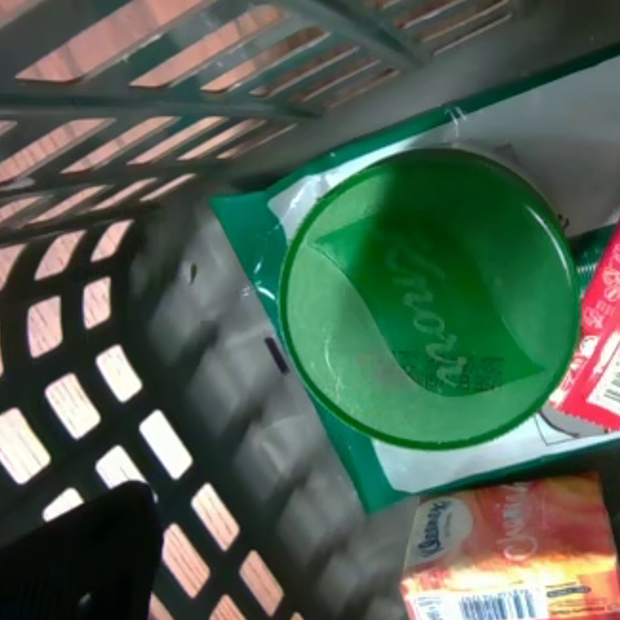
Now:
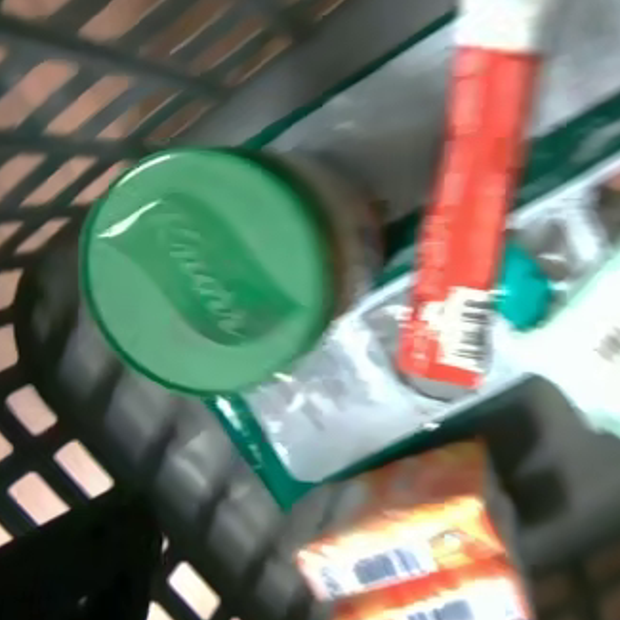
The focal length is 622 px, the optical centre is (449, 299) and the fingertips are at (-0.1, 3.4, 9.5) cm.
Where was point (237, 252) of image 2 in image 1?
[477, 295]
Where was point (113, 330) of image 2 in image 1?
[299, 349]
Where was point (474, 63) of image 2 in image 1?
out of view
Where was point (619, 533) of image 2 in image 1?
out of view
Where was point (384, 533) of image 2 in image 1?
[501, 574]
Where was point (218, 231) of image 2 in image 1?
[462, 269]
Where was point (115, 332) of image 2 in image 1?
[300, 352]
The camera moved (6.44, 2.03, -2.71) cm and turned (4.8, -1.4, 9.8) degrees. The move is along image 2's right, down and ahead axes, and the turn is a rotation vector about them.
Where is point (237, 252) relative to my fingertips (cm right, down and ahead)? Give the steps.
Same point in image 1: (477, 295)
Lens distortion: small
With the camera's turn undone = (477, 295) rotated by (-4.8, 1.4, -9.8) degrees = (496, 341)
Parallax in x = 496 − 237 = 259 px
Pixels from centre = 496 − 449 = 47 px
Depth = (focal length × move right − pixels from centre × move ahead) ÷ parallax = (622 × 6.44 − 47 × (-2.71)) ÷ 259 = (4005.68 − (-127.37)) ÷ 259 = 4133.05 ÷ 259 = 16.0 cm
Right of the camera = (x − centre x) × depth ÷ focal length = (237 − 449) × 16.0 ÷ 622 = -5.5 cm
Down from the camera = (y − centre y) × depth ÷ focal length = (252 − 299) × 16.0 ÷ 622 = -1.2 cm
Offset = (right, down, depth) − fingertips = (-5.5, -1.2, 16.0) − (-0.1, 3.4, 9.5) = (-5.4, -4.6, 6.5) cm
Between the fingers? no
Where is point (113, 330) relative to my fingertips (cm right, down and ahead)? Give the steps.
Same point in image 1: (299, 349)
Lens distortion: small
With the camera's turn undone = (299, 349) rotated by (-4.8, 1.4, -9.8) degrees = (328, 425)
Parallax in x = 328 − 113 = 215 px
Pixels from centre = 328 − 449 = -121 px
Depth = (focal length × move right − pixels from centre × move ahead) ÷ parallax = (622 × 6.44 − (-121) × (-2.71)) ÷ 215 = (4005.68 − 327.91) ÷ 215 = 3677.77 ÷ 215 = 17.1 cm
Right of the camera = (x − centre x) × depth ÷ focal length = (113 − 449) × 17.1 ÷ 622 = -9.2 cm
Down from the camera = (y − centre y) × depth ÷ focal length = (330 − 299) × 17.1 ÷ 622 = 0.9 cm
Offset = (right, down, depth) − fingertips = (-9.2, 0.9, 17.1) − (-0.1, 3.4, 9.5) = (-9.1, -2.5, 7.6) cm
Between the fingers? no
